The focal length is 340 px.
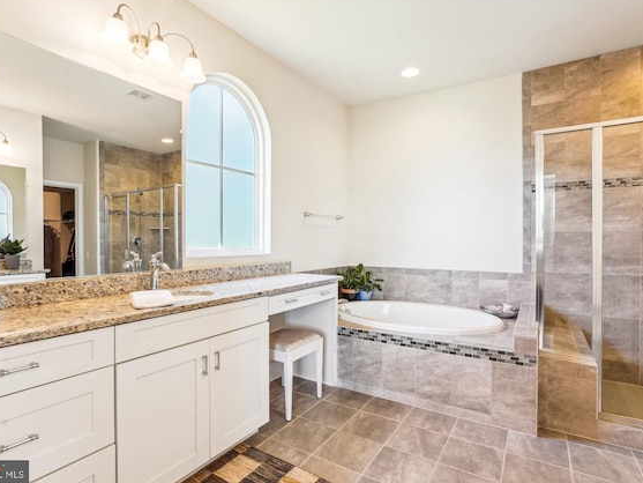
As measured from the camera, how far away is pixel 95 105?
174cm

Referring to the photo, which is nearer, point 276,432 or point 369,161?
point 276,432

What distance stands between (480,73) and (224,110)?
7.40 feet

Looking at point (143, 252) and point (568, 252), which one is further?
point (568, 252)

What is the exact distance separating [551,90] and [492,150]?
2.11 ft

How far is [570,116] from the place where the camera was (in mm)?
2912

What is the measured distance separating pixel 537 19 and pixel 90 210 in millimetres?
2968

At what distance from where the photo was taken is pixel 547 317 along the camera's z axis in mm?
2928

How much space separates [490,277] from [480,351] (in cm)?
114

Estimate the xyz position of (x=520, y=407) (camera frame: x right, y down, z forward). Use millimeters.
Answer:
(1217, 1015, 2127)

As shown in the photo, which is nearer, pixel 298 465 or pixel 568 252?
pixel 298 465

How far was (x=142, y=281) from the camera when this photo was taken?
75.9 inches

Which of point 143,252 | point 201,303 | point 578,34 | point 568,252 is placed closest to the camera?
point 201,303

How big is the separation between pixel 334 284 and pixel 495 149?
6.46 ft

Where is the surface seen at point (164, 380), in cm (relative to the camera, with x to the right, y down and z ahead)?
(-67, 60, 148)

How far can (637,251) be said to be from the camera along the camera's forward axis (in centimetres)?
278

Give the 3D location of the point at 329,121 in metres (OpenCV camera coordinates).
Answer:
(0.08, -1.25, 3.58)

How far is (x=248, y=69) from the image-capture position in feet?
8.50

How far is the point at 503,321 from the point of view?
9.36ft

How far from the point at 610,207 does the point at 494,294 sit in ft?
3.73

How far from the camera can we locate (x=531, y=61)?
9.44 ft

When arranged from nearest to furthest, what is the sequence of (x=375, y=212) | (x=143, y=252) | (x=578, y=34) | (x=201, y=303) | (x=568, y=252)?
(x=201, y=303), (x=143, y=252), (x=578, y=34), (x=568, y=252), (x=375, y=212)

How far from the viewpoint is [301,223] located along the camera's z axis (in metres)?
3.18
